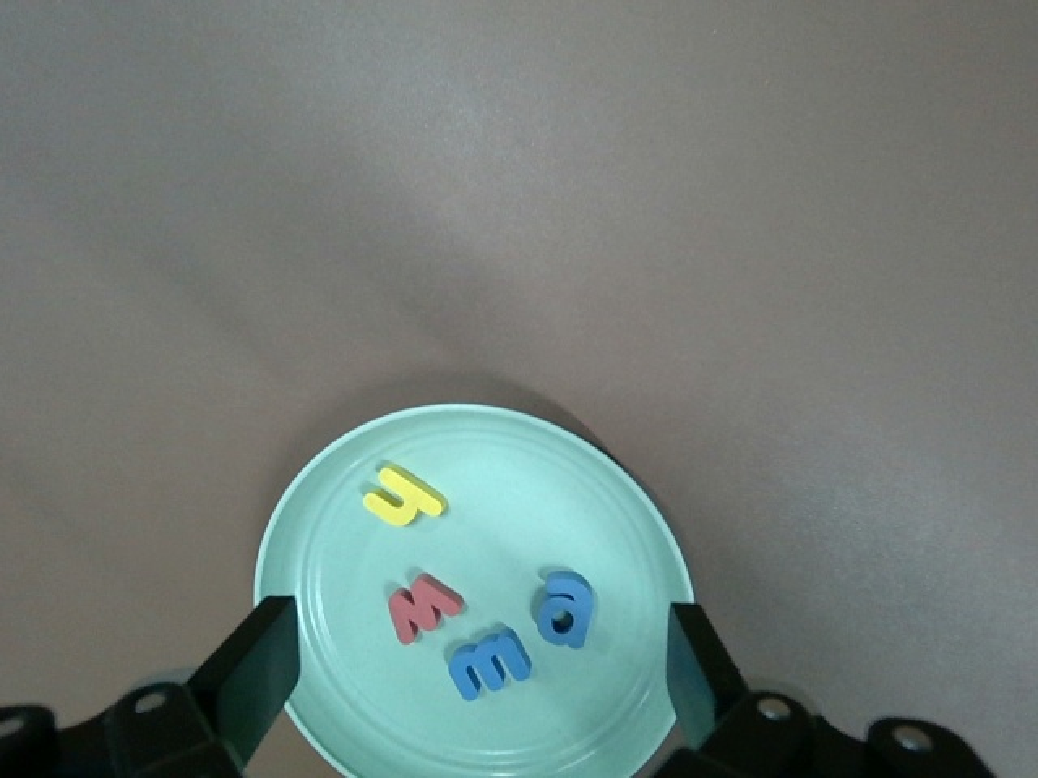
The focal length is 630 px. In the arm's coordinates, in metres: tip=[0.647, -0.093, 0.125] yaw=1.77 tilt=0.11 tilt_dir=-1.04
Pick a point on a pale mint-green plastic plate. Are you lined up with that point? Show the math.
Pale mint-green plastic plate: pixel (542, 503)
Spot straight below the gripper: (531, 496)
Gap right in the picture ~ 0.005 m
Gap up in the picture ~ -0.003 m
Picture right, in the arm's axes = (cos(yaw), sin(yaw)) = (cos(1.77), sin(1.77)) = (-0.198, 0.980)
Picture up, in the arm's axes = (-sin(yaw), cos(yaw)) = (-0.980, -0.198)
Move = gap right * picture right + gap up * picture up = 0.005 * (-0.198, 0.980) + (-0.003) * (-0.980, -0.198) = (0.002, 0.005) m
Target = tip + move = (0.647, -0.093) + (0.002, 0.005) = (0.649, -0.088) m
Distance to move = sqrt(0.002**2 + 0.005**2) = 0.005 m
Lined up (within 0.02 m)? 0.005 < 0.02, so yes
